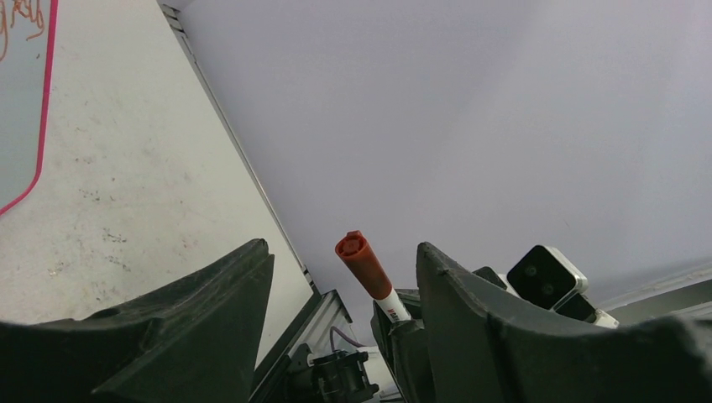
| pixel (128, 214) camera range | 47.7 cm |
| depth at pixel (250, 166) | 81.0 cm |
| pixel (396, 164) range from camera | 79.6 cm |
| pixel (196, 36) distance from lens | 83.5 cm |
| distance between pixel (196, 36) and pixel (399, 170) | 56.1 cm |
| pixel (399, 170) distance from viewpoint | 79.8 cm |
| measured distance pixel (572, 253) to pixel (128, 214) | 82.3 cm |
